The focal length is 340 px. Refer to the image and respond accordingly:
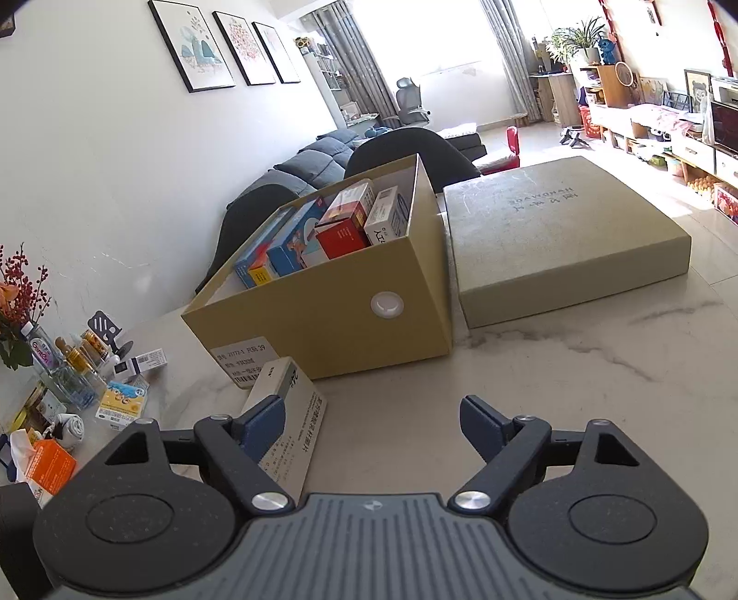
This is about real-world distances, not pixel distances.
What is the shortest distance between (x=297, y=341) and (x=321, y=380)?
0.191 feet

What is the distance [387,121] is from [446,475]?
460.0 cm

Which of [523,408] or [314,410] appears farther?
[314,410]

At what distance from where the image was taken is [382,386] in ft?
1.015

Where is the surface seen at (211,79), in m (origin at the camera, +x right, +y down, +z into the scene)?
(-0.898, -1.345, 1.422)

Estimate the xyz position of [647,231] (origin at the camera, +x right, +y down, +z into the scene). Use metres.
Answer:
(0.266, -0.086, 0.247)

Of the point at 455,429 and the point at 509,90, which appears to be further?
the point at 509,90

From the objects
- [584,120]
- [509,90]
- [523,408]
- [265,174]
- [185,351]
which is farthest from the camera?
[509,90]

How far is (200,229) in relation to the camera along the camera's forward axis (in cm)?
128.7

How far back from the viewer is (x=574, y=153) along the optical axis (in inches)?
100.65

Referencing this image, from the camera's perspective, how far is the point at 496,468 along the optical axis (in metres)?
0.067

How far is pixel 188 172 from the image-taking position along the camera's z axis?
125.5 cm

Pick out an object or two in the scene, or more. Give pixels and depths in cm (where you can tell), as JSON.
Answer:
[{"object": "orange packet", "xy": [46, 466]}, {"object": "flower vase", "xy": [60, 369]}, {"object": "long white carton", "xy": [295, 416], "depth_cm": 26.5}, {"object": "shoebox lid", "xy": [563, 240], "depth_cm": 29.2}]

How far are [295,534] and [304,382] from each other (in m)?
0.246

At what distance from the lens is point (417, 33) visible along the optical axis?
3.372 metres

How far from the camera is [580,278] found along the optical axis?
0.876 feet

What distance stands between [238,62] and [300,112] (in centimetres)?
95.6

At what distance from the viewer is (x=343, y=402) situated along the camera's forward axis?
31.4cm
